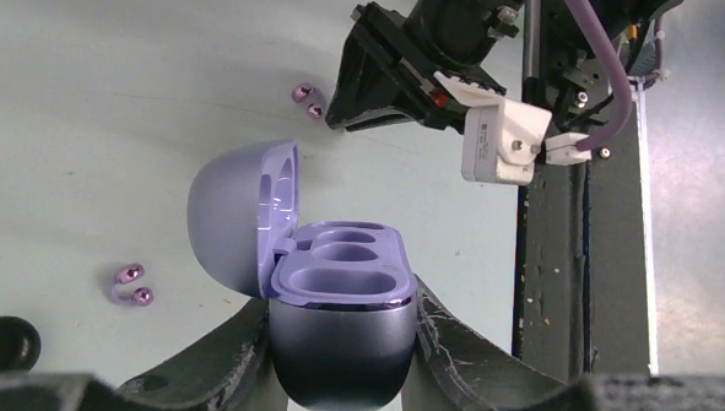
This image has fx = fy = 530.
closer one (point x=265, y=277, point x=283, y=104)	point x=265, y=277
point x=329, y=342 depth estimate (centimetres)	9.5
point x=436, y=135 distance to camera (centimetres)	45.6
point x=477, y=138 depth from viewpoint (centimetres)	29.5
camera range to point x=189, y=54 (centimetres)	41.9
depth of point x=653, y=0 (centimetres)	43.2
